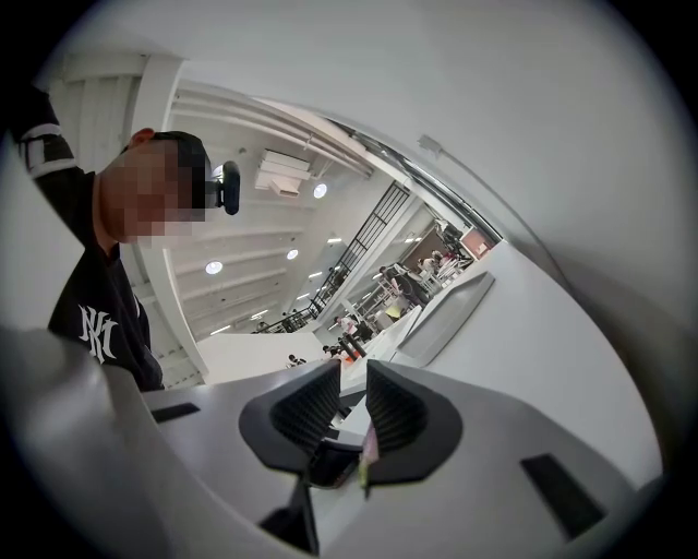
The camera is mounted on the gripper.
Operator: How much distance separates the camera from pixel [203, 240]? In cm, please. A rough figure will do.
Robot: 363 cm.
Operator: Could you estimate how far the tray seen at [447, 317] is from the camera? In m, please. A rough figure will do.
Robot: The tray seen at [447, 317] sits about 0.51 m away.
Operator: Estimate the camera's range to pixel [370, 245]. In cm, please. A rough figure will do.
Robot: It's roughly 611 cm from the lens.
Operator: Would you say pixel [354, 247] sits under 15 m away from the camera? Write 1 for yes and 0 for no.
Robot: 1
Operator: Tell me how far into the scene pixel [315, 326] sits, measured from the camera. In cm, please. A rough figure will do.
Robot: About 668 cm from the camera.
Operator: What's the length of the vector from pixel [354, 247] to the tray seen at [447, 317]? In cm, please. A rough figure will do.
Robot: roughly 593 cm
